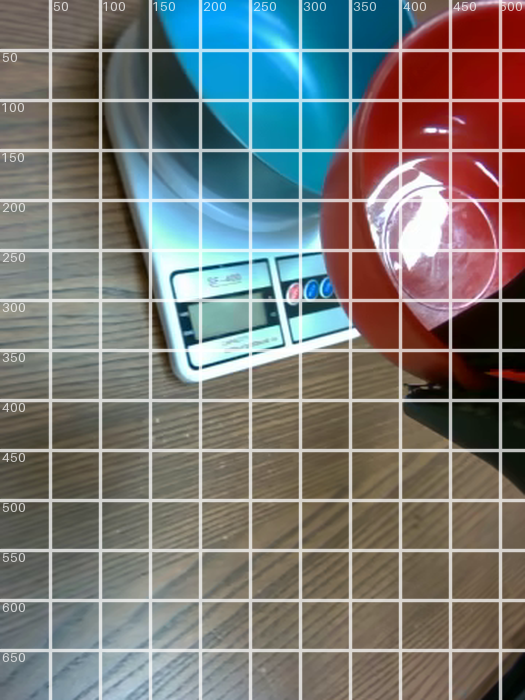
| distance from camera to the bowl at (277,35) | 0.298 m. |
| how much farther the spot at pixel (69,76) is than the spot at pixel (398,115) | 0.166 m. |
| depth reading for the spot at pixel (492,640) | 0.382 m. |
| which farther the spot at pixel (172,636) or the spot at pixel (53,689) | The spot at pixel (172,636). |
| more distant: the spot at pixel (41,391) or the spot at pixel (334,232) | The spot at pixel (41,391). |
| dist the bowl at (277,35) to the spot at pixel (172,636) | 0.357 m. |
